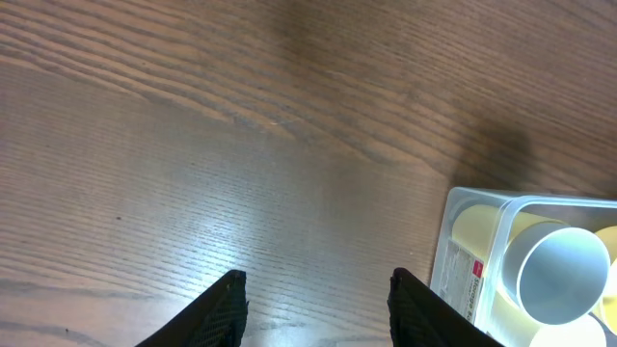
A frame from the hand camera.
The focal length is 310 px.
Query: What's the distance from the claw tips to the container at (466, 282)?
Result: Roughly 22 cm
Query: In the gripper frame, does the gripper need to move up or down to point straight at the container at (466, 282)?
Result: Down
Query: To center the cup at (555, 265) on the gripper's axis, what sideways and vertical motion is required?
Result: 19 cm to the right, 10 cm down
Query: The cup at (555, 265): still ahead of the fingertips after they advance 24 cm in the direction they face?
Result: No
